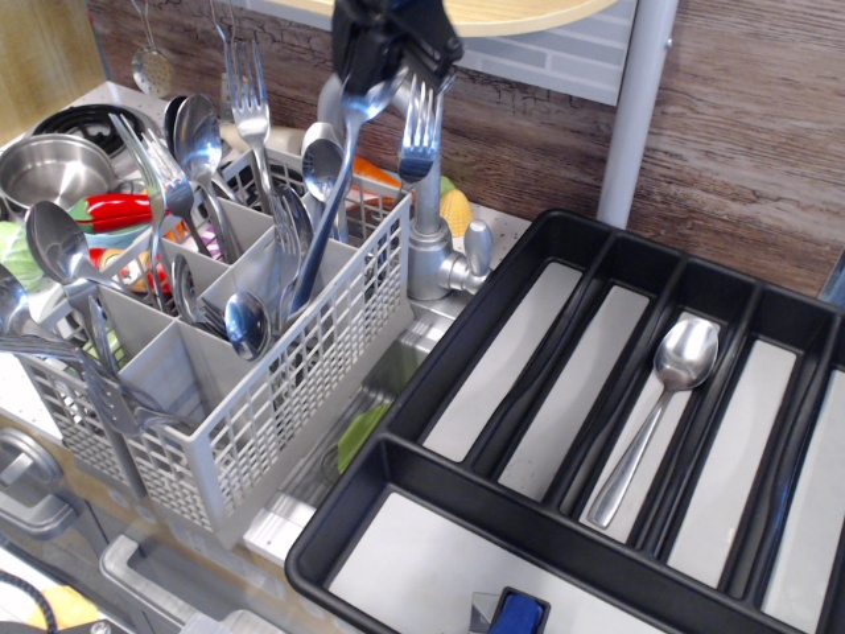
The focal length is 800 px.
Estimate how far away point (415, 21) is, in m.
0.379
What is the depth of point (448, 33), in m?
0.381
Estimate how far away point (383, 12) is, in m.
0.380
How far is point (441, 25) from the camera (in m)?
0.382
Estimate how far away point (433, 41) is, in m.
0.376
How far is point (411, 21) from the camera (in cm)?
37.9
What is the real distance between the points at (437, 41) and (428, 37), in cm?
0.5
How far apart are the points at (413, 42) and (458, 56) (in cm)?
3.4
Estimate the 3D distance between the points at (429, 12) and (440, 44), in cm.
2.0
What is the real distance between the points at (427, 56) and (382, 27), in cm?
2.7
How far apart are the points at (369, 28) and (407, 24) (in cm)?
3.6
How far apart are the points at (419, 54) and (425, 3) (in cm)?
2.4
